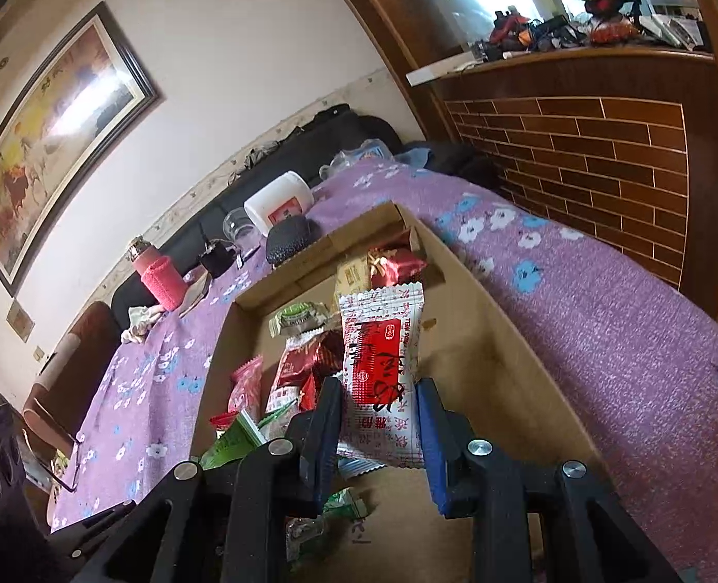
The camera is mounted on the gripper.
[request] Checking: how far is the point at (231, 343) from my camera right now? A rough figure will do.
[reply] About 12 in.
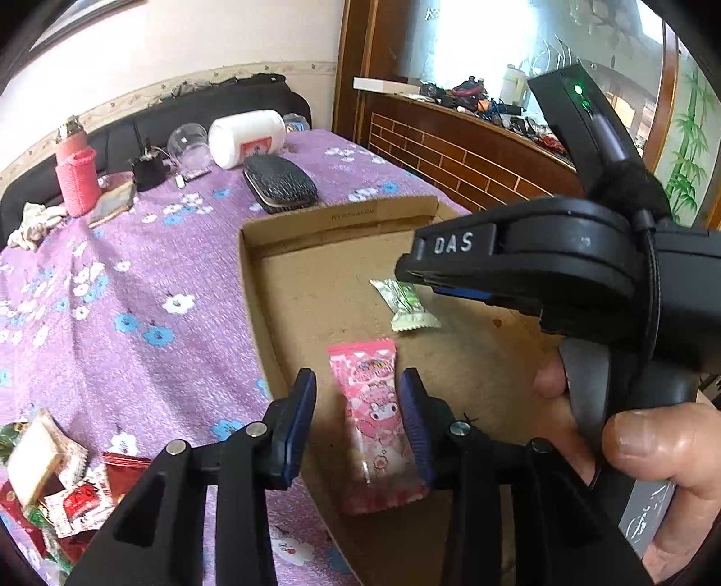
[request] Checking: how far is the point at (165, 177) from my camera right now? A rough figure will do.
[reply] About 14 in.
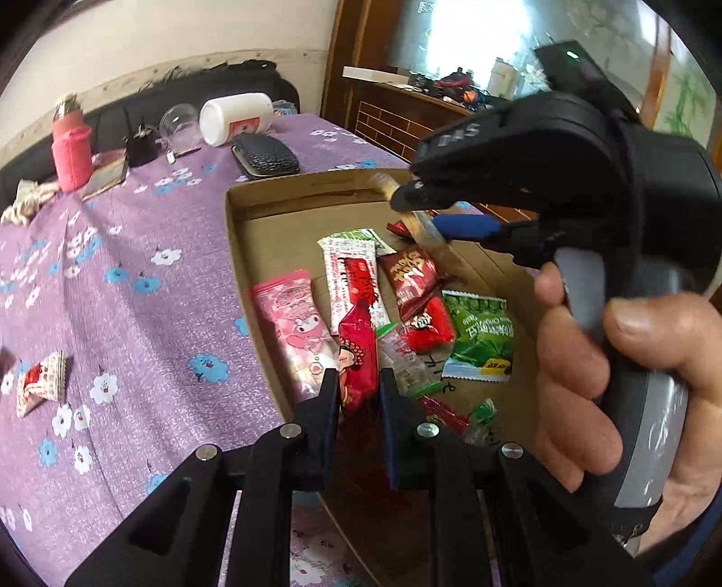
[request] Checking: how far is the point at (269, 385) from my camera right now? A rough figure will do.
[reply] About 4 in.
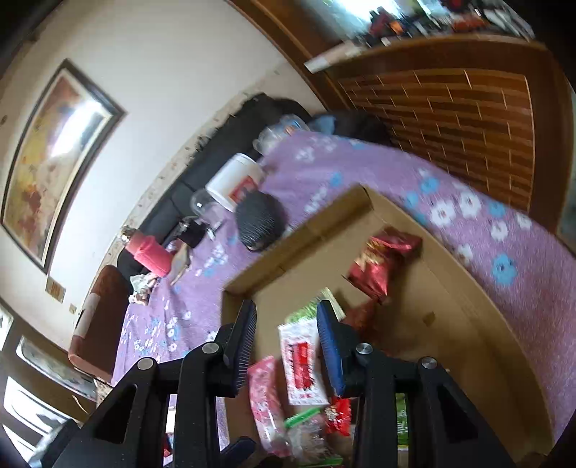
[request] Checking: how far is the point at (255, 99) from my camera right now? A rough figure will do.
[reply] About 50 in.
